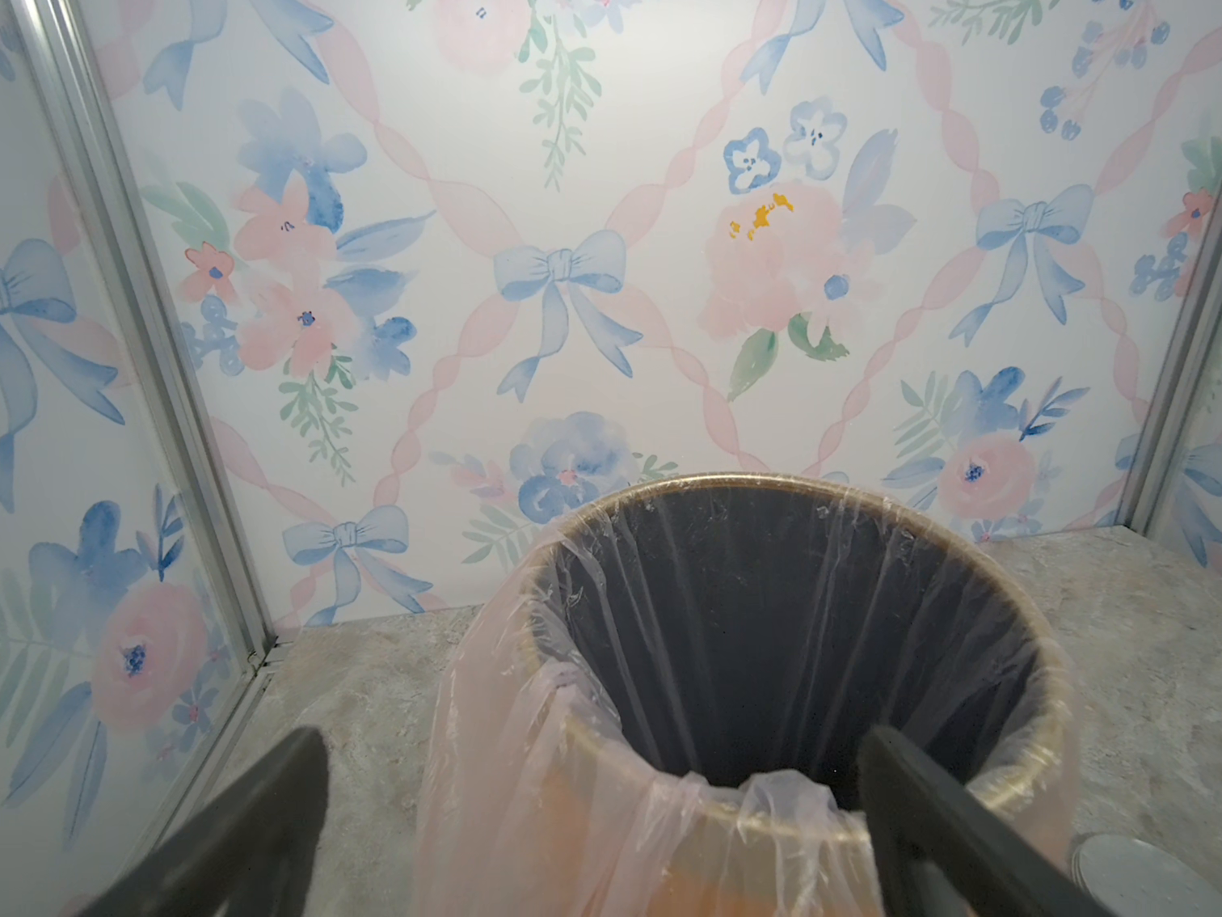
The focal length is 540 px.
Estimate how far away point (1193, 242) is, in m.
0.667
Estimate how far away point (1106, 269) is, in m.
0.665
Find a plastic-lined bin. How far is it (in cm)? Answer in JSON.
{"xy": [726, 619], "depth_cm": 34.7}
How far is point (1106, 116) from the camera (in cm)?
60.1
